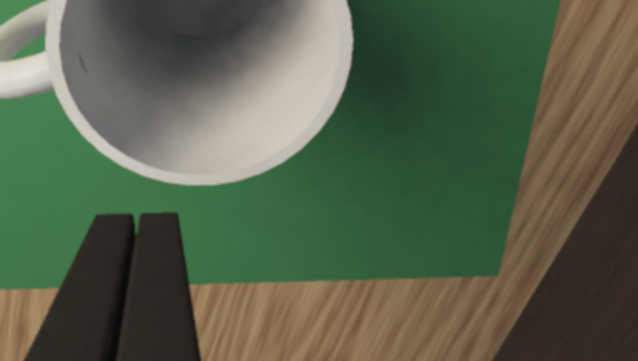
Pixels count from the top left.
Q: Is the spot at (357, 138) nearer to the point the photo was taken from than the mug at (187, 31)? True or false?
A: False
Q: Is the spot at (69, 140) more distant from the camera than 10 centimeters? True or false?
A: True
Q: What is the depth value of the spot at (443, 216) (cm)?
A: 31.5 centimeters
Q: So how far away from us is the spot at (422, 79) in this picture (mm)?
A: 274 millimeters
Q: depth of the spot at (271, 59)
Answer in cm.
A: 19.9 centimeters
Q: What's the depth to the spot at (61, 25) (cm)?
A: 13.0 centimeters
